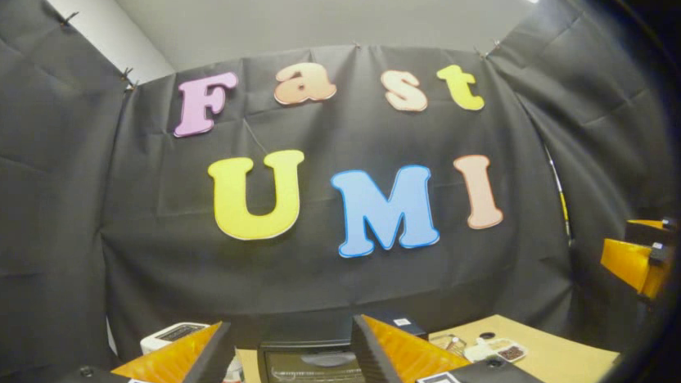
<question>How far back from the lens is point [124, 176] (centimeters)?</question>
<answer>82.5 centimeters</answer>
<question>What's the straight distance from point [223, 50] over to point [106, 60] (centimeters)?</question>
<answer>165.0 centimeters</answer>
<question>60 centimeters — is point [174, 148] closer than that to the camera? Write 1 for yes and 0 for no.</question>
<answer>0</answer>
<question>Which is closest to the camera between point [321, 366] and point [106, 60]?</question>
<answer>Point [321, 366]</answer>
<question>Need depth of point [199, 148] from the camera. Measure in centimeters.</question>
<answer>90.5 centimeters</answer>
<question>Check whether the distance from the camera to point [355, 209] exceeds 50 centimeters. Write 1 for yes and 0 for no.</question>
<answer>1</answer>
